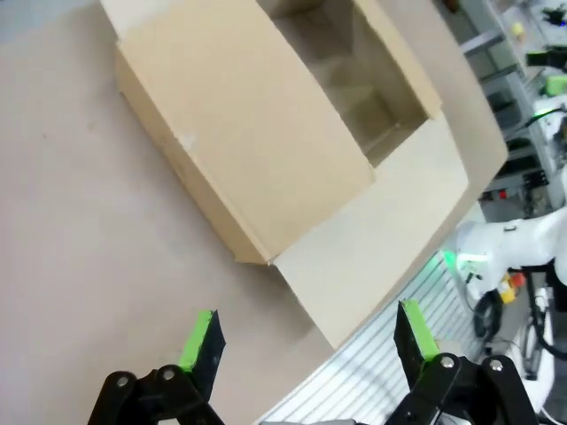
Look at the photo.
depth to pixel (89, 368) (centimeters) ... 28.6
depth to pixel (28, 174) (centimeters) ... 27.6
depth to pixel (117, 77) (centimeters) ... 30.2
